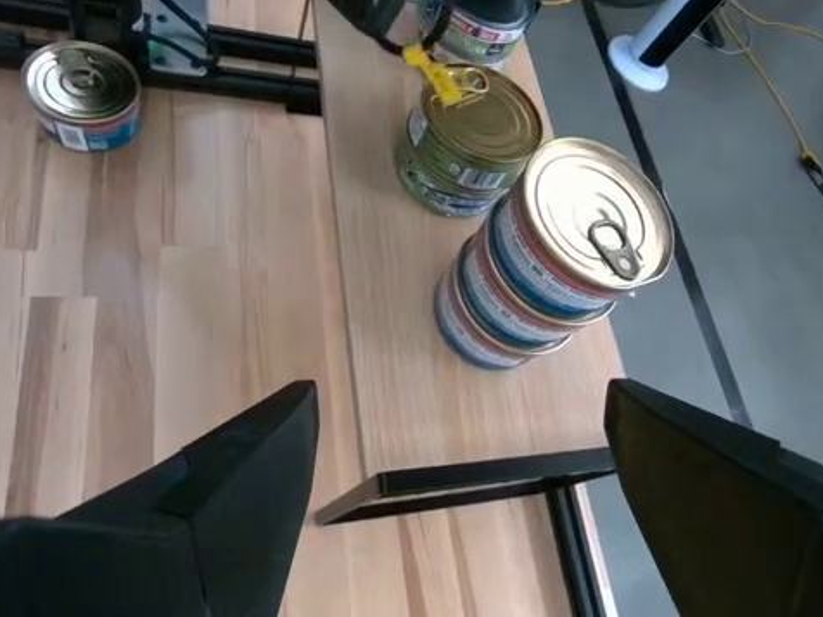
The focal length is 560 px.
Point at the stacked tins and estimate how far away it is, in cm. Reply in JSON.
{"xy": [554, 256], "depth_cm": 25.8}
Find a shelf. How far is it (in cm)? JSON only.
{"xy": [372, 324], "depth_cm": 34.6}
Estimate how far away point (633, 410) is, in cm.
9.4
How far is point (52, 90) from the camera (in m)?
0.450
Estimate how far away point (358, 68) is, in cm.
43.2
